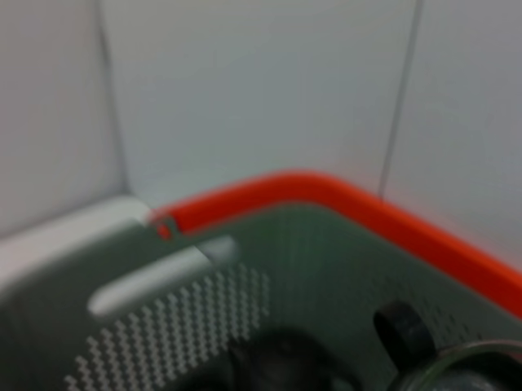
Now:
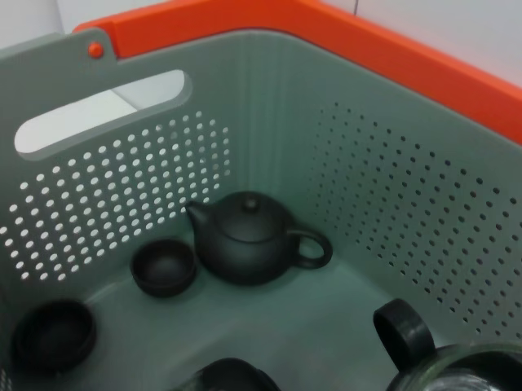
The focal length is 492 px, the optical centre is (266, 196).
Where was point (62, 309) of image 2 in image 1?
out of view
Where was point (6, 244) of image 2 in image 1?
[69, 388]
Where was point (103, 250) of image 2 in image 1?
[153, 389]
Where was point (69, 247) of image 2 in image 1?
[124, 389]
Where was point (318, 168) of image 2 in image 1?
[350, 315]
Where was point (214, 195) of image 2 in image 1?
[253, 334]
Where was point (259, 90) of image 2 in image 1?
[296, 246]
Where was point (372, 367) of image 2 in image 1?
out of view
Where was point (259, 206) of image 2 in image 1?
[294, 350]
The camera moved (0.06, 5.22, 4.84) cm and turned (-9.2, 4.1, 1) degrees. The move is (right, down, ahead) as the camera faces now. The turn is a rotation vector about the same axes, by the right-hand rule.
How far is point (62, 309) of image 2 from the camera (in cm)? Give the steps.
In image 1: out of view, so can't triangulate
Depth ≈ 35.1 cm
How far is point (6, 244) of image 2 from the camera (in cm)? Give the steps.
In image 1: (69, 388)
Lens distortion: small
Without the rotation = (69, 388) rotated by (9.2, -4.1, -1) degrees = (40, 310)
Shift in y = 310 - 244 = 66 px
Pixels from centre = 310 - 196 = 114 px
Depth = (focal length · move down - pixels from centre · move ahead) / shift = (492 · 5.22 - 114 · 4.84) / 66 = (2568.24 - 551.76) / 66 = 2016.48 / 66 = 30.6 cm
